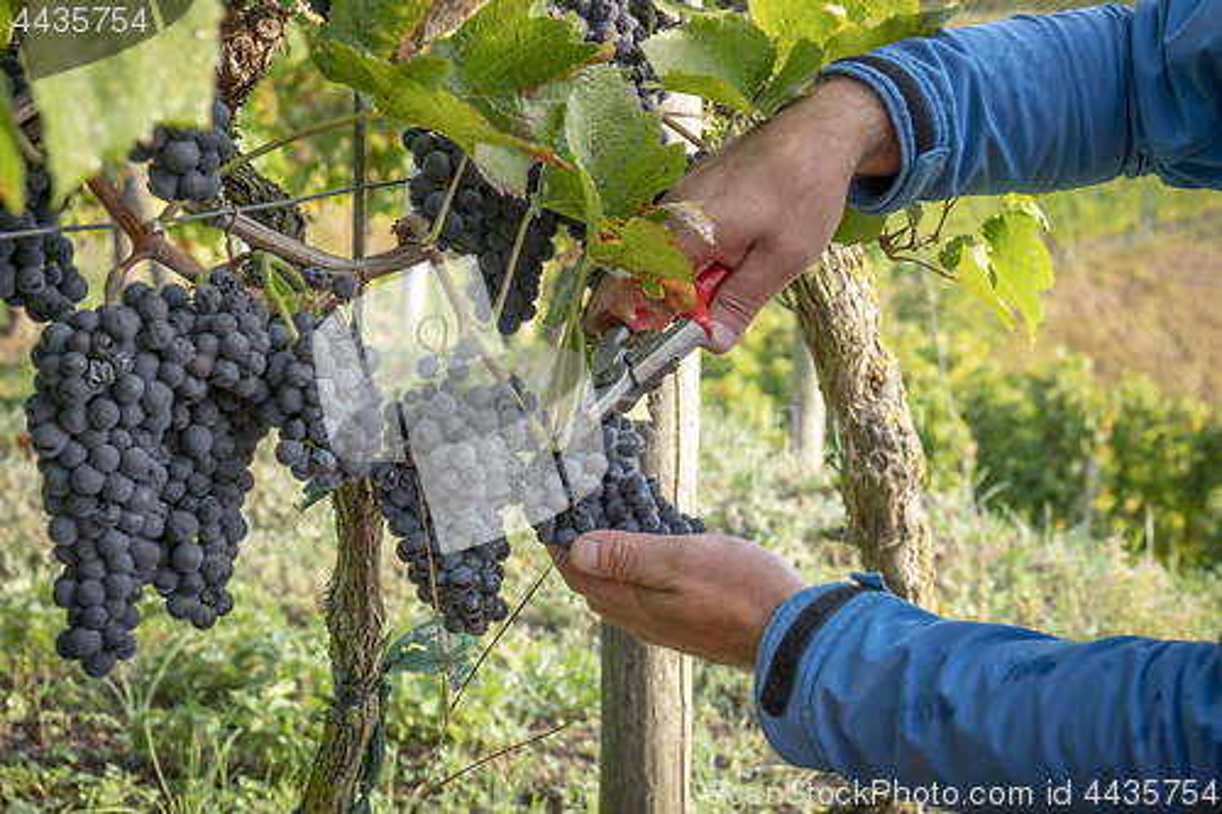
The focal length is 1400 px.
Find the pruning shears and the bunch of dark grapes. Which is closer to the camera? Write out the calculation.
Pruning shears: at (643, 355), depth ≈ 73.8 cm
Bunch of dark grapes: at (150, 453), depth ≈ 64.9 cm
Comparison: 64.9 < 73.8
Answer: bunch of dark grapes
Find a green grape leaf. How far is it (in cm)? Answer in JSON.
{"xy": [416, 96], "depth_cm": 63.2}
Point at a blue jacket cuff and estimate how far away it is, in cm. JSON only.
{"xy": [805, 661], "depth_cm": 67.9}
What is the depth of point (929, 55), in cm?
78.1
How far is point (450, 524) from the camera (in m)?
0.716
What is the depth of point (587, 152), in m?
0.687
